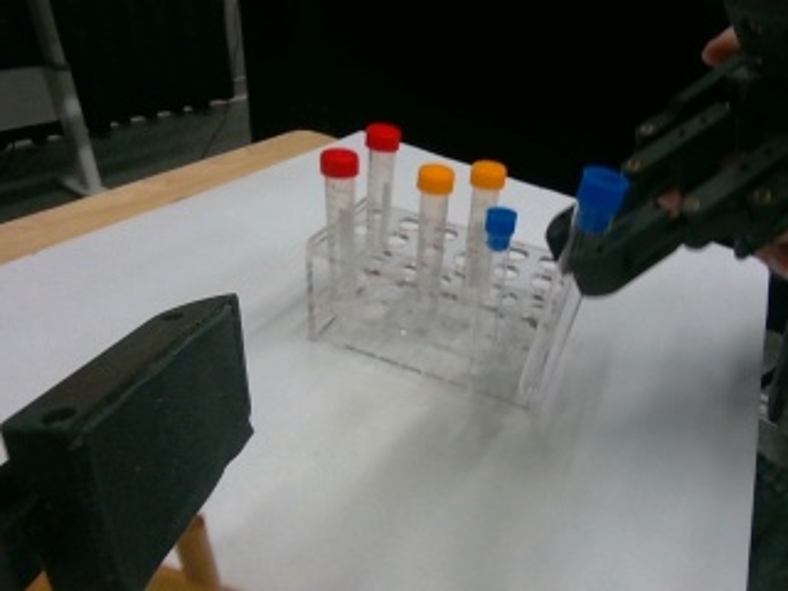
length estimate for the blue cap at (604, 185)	2.4 cm
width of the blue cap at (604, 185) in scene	1.6 cm
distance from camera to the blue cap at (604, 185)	18.5 cm
